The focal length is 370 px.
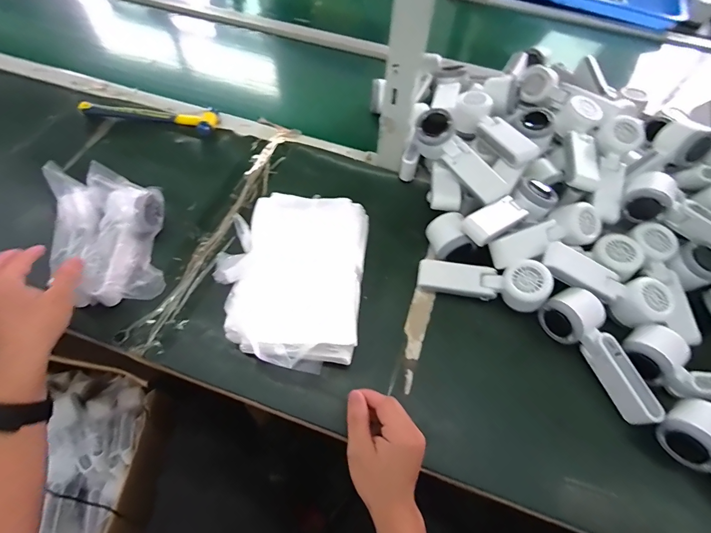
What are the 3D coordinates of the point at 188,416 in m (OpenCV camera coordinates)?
(-0.323, 0.292, 0.715)

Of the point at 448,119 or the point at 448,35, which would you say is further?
the point at 448,35

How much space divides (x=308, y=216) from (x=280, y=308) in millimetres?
132

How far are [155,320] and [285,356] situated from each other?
0.633ft

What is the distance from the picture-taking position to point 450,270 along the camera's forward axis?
501mm

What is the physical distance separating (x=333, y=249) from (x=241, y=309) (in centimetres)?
13.9

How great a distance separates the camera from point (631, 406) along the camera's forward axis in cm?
42.8

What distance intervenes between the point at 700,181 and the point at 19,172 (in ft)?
3.569

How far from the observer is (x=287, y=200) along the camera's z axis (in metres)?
0.525

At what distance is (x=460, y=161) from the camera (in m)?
0.534

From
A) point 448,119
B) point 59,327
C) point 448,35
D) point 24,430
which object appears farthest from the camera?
point 448,35

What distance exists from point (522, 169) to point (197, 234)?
0.492 meters

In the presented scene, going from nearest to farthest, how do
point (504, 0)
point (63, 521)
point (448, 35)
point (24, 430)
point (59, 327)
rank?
point (24, 430)
point (59, 327)
point (63, 521)
point (504, 0)
point (448, 35)

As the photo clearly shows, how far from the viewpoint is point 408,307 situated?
504mm

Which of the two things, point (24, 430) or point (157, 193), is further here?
point (157, 193)

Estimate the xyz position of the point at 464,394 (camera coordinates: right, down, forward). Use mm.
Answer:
(183, 214, 617)

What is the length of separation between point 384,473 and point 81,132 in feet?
2.458

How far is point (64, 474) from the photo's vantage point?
0.679 metres

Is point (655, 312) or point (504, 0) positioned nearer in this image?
point (655, 312)

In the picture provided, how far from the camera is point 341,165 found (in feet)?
1.959

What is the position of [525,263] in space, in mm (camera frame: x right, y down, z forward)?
(220, -3, 476)

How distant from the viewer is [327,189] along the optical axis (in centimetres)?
60.4

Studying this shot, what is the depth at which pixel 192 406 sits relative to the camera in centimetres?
72.4
